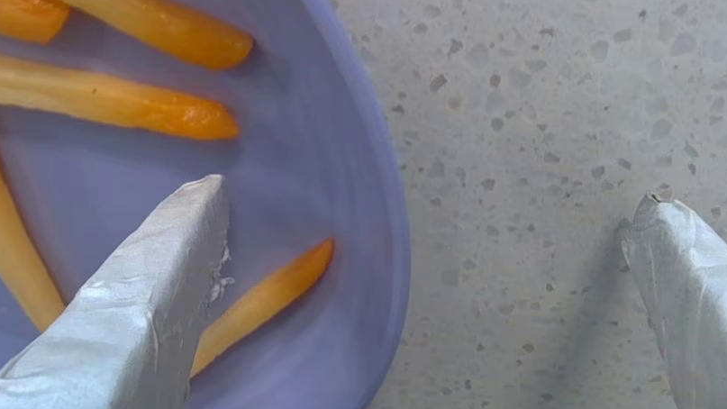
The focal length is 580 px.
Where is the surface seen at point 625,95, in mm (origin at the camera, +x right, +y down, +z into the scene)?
(53, -22, 117)

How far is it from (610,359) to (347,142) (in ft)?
0.323

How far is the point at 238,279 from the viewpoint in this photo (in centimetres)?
14.8

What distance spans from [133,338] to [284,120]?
5.6 centimetres

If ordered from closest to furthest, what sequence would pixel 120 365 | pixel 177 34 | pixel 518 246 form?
pixel 120 365
pixel 177 34
pixel 518 246

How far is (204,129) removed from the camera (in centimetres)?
11.9

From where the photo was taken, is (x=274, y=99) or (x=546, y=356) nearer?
(x=274, y=99)

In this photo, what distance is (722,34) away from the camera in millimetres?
110

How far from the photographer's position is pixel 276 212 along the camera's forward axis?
136 mm

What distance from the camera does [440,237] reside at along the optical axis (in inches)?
5.46

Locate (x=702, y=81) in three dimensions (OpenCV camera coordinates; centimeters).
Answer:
(6.7, -2.4, 11.5)

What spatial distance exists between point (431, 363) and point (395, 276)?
0.175 ft

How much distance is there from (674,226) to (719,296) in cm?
2.0

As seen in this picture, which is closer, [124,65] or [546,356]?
[124,65]

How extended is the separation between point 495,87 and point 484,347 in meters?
0.074

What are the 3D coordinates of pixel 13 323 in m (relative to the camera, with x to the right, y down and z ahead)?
(-0.099, 0.034, 0.162)

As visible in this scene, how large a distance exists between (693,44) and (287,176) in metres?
0.086

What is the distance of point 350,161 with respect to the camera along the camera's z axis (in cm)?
12.1

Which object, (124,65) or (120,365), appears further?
(124,65)

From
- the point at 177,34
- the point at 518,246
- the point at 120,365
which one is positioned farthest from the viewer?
the point at 518,246

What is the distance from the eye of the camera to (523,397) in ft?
0.552

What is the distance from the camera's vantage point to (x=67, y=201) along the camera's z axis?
0.451 ft

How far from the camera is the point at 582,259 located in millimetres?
140
